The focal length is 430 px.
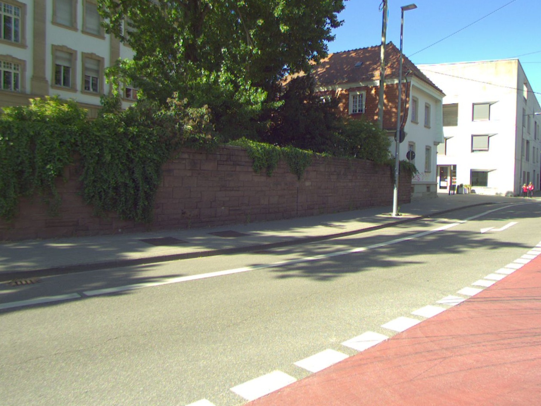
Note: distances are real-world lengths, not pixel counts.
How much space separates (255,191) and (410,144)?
58.6 feet

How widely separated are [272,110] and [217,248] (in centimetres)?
1095

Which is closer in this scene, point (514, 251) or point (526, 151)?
point (514, 251)

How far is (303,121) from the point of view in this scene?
18830mm

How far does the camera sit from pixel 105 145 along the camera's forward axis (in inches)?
400

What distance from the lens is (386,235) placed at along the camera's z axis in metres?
12.6

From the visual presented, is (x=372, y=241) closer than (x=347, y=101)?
Yes

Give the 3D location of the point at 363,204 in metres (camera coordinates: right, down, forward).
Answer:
(4.58, 0.06, 20.96)

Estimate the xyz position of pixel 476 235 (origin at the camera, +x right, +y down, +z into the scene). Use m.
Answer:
(6.06, 0.91, 12.63)

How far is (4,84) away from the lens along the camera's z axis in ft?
98.5

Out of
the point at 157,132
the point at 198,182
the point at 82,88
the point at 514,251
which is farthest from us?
the point at 82,88

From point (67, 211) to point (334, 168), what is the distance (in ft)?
37.1

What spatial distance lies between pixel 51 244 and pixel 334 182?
39.4ft

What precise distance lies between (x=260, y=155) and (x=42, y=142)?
654 centimetres

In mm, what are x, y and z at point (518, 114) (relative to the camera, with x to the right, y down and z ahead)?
(25273, -8682, 43180)

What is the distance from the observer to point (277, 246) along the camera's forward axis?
35.1ft

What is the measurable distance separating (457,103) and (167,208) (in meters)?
44.5

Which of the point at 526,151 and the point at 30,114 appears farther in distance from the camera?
the point at 526,151

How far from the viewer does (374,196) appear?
21898 millimetres

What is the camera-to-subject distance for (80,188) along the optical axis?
32.9ft

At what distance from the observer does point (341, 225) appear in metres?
14.0

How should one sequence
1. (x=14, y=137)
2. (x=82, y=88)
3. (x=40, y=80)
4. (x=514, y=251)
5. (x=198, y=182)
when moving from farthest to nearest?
1. (x=82, y=88)
2. (x=40, y=80)
3. (x=198, y=182)
4. (x=514, y=251)
5. (x=14, y=137)

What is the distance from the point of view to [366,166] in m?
20.9
